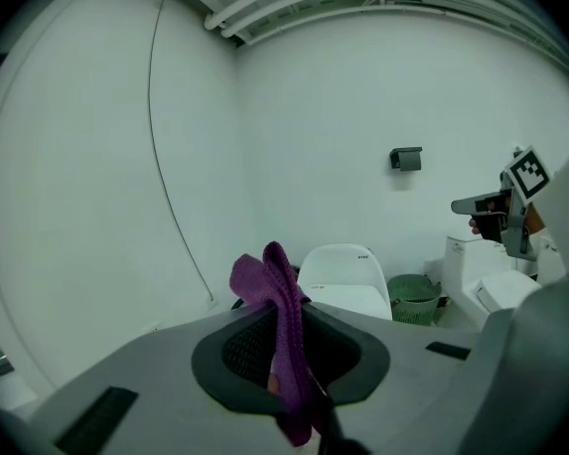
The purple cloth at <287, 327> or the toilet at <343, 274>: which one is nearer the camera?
purple cloth
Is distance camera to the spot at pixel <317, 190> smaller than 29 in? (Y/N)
N.
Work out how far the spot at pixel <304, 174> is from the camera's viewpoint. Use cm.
102.8
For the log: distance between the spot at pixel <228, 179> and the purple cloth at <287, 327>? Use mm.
1027
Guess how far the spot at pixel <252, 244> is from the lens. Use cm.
113.7
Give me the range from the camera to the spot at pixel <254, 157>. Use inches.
45.6
